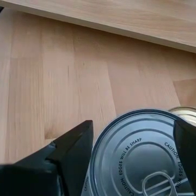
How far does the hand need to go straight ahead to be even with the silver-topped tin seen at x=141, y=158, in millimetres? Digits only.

10

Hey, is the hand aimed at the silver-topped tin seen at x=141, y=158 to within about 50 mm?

yep

